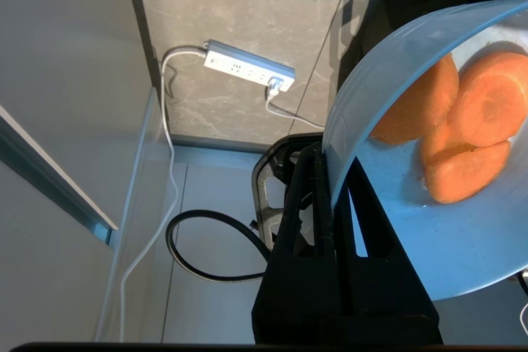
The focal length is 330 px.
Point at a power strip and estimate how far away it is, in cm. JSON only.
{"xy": [227, 59], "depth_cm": 73.6}
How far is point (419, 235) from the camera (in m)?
0.16
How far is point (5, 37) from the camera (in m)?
0.25
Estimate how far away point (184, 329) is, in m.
0.84
